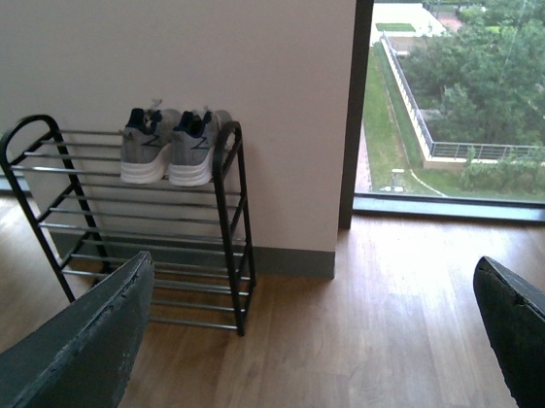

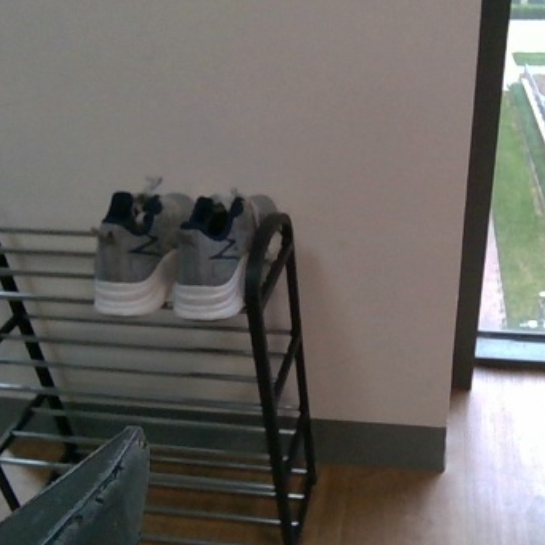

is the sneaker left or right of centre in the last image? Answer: left
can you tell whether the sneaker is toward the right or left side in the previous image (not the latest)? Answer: left
